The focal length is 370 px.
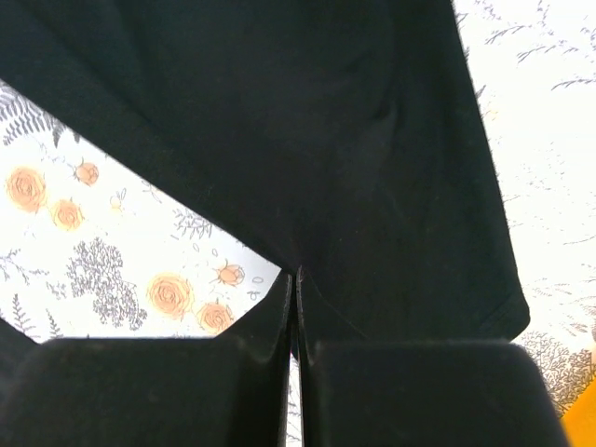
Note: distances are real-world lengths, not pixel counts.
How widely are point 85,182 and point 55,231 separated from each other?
5.0 cm

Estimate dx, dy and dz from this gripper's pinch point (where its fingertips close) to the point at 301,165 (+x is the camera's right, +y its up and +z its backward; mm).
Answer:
(3, 63, -108)

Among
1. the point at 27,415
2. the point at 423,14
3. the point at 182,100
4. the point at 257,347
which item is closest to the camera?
the point at 27,415

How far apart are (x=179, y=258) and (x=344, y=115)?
0.17 metres

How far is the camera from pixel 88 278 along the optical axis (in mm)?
300

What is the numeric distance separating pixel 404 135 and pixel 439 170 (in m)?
0.04

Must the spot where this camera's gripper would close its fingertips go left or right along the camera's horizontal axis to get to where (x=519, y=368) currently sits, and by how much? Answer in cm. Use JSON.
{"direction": "right", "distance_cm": 2.1}

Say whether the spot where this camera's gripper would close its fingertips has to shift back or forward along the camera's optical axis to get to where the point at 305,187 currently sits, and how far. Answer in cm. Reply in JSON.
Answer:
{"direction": "forward", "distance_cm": 11.0}

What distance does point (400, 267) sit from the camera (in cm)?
26.2

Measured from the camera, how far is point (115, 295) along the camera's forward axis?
0.983 feet

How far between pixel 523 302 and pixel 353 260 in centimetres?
12.7

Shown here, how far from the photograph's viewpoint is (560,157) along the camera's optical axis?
0.808 ft

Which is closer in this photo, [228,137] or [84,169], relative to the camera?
[228,137]

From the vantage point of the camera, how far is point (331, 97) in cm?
24.9

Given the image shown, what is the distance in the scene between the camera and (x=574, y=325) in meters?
0.26

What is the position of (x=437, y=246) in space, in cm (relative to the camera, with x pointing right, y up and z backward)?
(9.9, -1.3, -25.9)

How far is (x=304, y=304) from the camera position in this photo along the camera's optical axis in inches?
4.14

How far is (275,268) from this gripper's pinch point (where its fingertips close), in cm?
13.3

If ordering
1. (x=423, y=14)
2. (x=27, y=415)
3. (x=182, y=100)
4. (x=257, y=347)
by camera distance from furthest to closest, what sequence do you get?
(x=182, y=100), (x=423, y=14), (x=257, y=347), (x=27, y=415)

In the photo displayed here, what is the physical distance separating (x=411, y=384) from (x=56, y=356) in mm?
33

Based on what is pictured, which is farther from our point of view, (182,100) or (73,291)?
(73,291)

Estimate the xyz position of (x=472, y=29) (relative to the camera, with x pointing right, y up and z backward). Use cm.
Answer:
(11.6, 13.3, -24.2)

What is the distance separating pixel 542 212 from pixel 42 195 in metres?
0.38

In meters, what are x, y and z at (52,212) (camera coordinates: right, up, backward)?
(-0.201, 0.012, -0.296)

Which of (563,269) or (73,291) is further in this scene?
(73,291)

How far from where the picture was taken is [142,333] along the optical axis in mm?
302

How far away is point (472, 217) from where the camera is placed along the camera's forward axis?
25.6 cm
